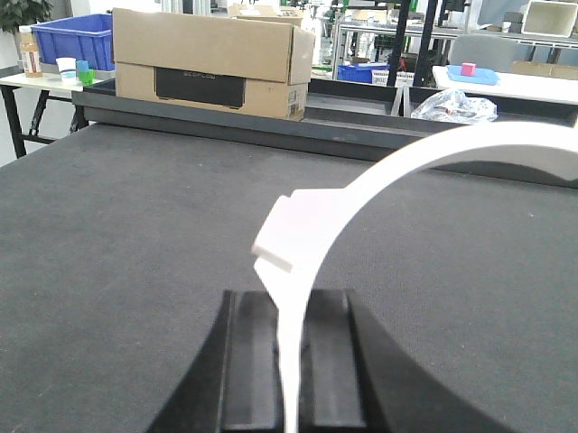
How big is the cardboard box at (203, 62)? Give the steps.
Physical size ≈ 49.6 cm
Edge pixels: (115, 54), (310, 73)
Apparent size = √((310 − 115)² + (73 − 54)²) = 196 px
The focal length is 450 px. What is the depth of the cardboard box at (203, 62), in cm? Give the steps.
Depth = focal length × physical size ÷ apparent size = 450 × 49.6 ÷ 196 = 113.9 cm
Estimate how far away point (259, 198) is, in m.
0.87
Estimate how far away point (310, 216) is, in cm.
12.8
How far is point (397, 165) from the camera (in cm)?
11.6
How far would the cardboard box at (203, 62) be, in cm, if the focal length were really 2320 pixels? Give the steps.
Depth = focal length × physical size ÷ apparent size = 2320 × 49.6 ÷ 196 = 587.1 cm
